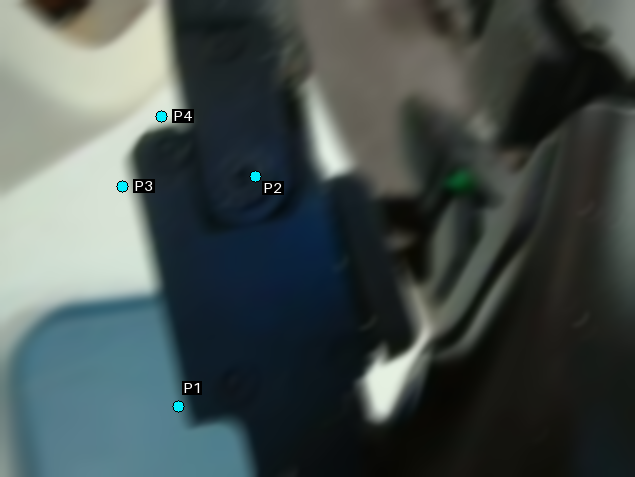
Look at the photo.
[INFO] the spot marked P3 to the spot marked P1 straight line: 13.4 centimetres
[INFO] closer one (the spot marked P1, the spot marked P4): the spot marked P1
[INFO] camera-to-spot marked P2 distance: 7.3 centimetres
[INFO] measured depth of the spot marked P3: 36.9 centimetres
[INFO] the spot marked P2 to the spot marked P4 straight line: 36.4 centimetres
